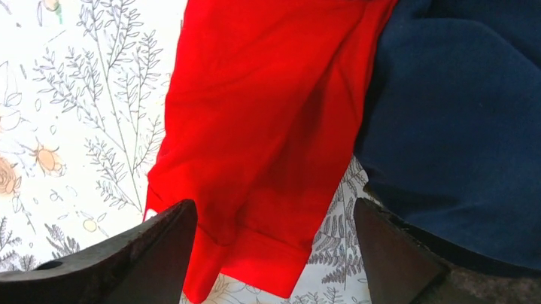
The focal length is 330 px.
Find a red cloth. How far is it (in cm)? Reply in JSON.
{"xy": [276, 53], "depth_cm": 13.0}
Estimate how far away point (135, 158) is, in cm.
19.4
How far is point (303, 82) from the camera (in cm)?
13.1
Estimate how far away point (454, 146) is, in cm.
12.8
